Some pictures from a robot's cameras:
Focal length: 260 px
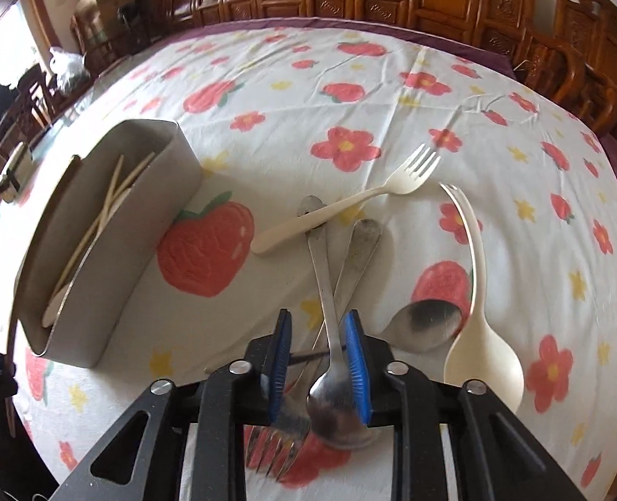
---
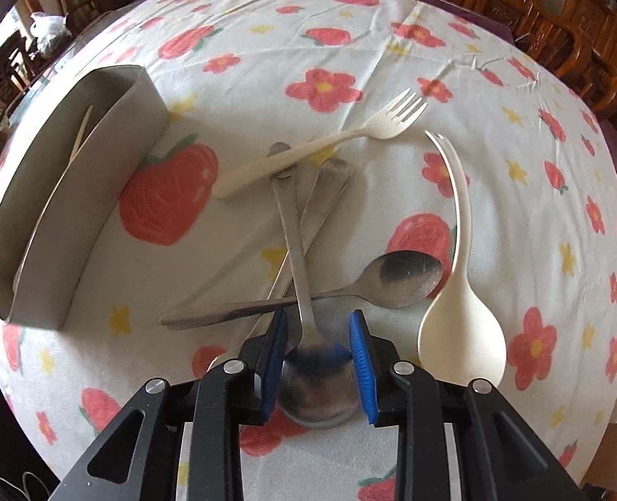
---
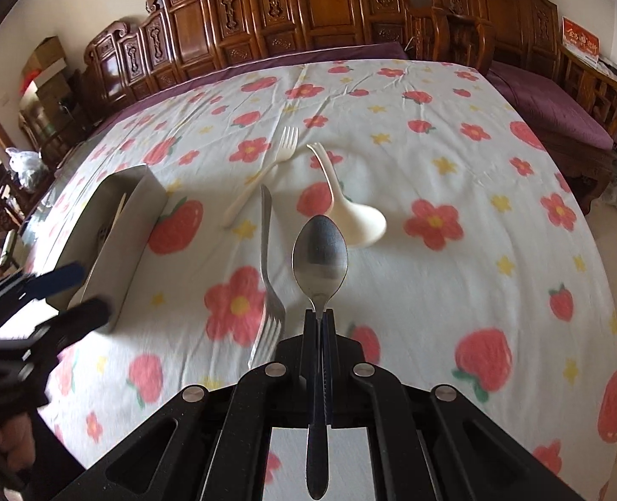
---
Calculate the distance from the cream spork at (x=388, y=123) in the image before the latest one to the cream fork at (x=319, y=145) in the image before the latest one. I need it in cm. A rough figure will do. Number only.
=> 5
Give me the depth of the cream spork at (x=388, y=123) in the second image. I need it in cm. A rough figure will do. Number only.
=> 16
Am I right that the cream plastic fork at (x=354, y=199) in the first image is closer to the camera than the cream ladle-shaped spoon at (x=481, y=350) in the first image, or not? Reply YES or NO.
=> NO
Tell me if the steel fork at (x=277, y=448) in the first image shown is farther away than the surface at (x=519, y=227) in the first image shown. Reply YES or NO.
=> NO
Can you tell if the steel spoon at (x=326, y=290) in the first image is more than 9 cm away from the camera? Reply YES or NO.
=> YES
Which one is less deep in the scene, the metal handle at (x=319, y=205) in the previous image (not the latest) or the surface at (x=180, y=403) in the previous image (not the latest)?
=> surface at (x=180, y=403) in the previous image (not the latest)
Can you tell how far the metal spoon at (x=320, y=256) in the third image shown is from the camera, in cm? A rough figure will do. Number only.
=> 14
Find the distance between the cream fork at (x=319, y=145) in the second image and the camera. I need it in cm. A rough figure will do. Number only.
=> 16
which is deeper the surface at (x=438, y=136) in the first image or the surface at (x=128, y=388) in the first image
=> surface at (x=438, y=136) in the first image
